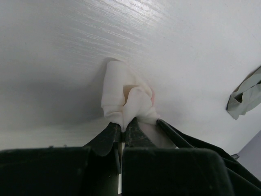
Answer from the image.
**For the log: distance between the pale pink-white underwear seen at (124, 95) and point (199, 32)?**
~3.7 in

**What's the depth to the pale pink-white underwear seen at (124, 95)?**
Roughly 5.4 in.

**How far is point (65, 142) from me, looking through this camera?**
Depth: 5.9 in.

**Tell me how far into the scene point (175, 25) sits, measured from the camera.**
Point (175, 25) sits about 5.2 in away.

